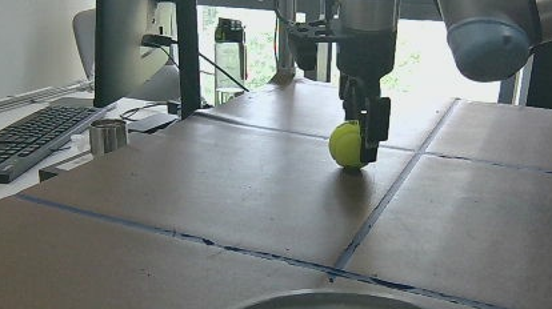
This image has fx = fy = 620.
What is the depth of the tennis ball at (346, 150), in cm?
83.1
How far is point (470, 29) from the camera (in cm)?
63.9
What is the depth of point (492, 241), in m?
0.65
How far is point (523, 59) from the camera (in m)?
0.64
